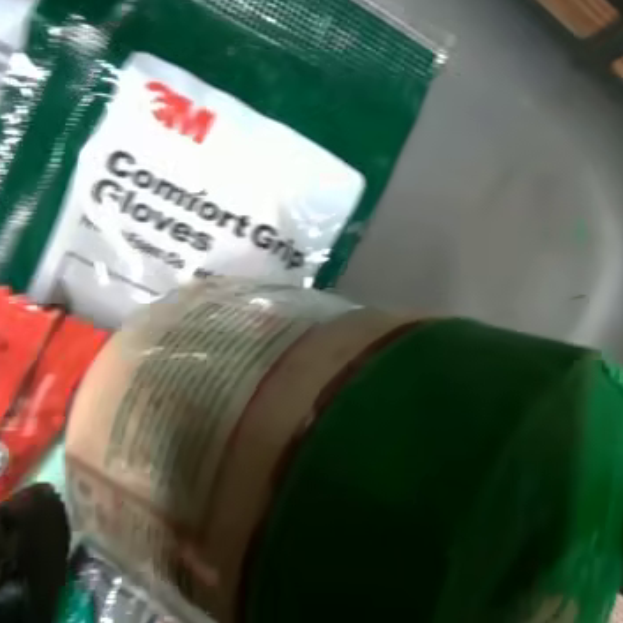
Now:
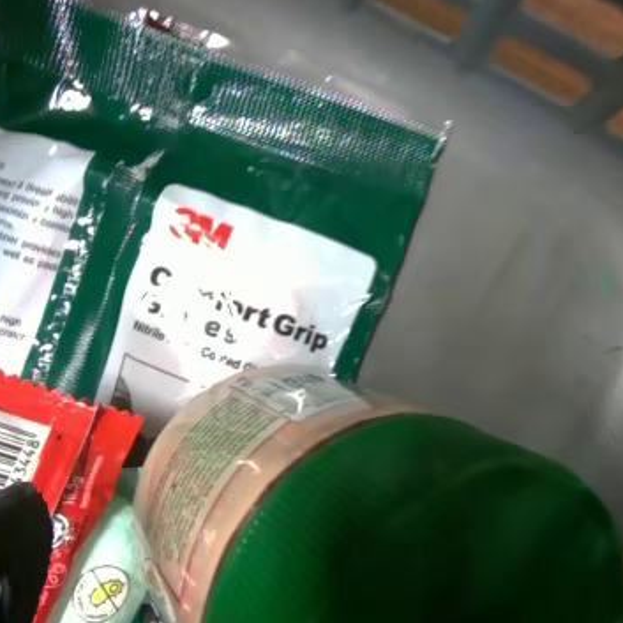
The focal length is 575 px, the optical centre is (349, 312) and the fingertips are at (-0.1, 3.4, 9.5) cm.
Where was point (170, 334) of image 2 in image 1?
[128, 233]
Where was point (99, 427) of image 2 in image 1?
[55, 338]
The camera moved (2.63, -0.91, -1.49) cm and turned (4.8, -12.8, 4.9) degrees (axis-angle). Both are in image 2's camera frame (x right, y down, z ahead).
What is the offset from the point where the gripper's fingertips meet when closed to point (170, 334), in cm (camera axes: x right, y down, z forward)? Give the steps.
Match in image 1: (128, 233)
Lens distortion: small
With the camera's turn undone = (128, 233) rotated by (-4.8, 12.8, -4.9) degrees = (263, 297)
Shift in x = 263 - 170 = 93 px
Pixels from centre = 263 - 349 = -86 px
Depth = (focal length * move right - pixels from centre * move ahead) / shift = (575 * 2.63 - (-86) * (-1.49)) / 93 = (1512.25 - 128.14) / 93 = 1384.11 / 93 = 14.9 cm
Right of the camera = (x - centre x) * depth / focal length = (170 - 349) * 14.9 / 575 = -4.6 cm
Down from the camera = (y - centre y) * depth / focal length = (334 - 312) * 14.9 / 575 = 0.6 cm
From the fingertips = (right, down, depth) - fingertips = (-4.6, 0.6, 14.9) - (-0.1, 3.4, 9.5) = (-4.5, -2.8, 5.4) cm
Between the fingers? no
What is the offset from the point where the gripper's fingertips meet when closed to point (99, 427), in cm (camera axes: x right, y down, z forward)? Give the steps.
Match in image 1: (55, 338)
Lens distortion: small
With the camera's turn undone = (55, 338) rotated by (-4.8, 12.8, -4.9) degrees = (206, 401)
Shift in x = 206 - 99 = 107 px
Pixels from centre = 206 - 349 = -143 px
Depth = (focal length * move right - pixels from centre * move ahead) / shift = (575 * 2.63 - (-143) * (-1.49)) / 107 = (1512.25 - 213.07) / 107 = 1299.18 / 107 = 12.1 cm
Right of the camera = (x - centre x) * depth / focal length = (99 - 349) * 12.1 / 575 = -5.3 cm
Down from the camera = (y - centre y) * depth / focal length = (427 - 312) * 12.1 / 575 = 2.4 cm
From the fingertips = (right, down, depth) - fingertips = (-5.3, 2.4, 12.1) - (-0.1, 3.4, 9.5) = (-5.2, -1.0, 2.6) cm
Between the fingers? no
